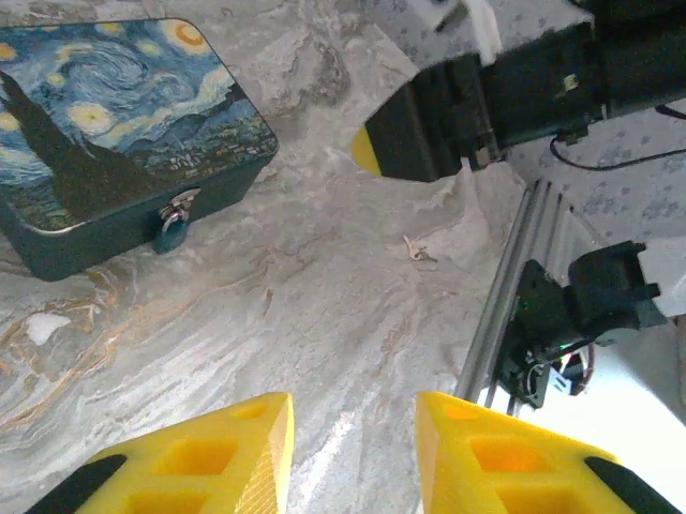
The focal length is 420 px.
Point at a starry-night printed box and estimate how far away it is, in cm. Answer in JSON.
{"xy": [124, 115], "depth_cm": 25.8}
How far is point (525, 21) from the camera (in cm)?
59.4
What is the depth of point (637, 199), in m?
0.672
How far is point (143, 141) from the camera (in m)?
0.257
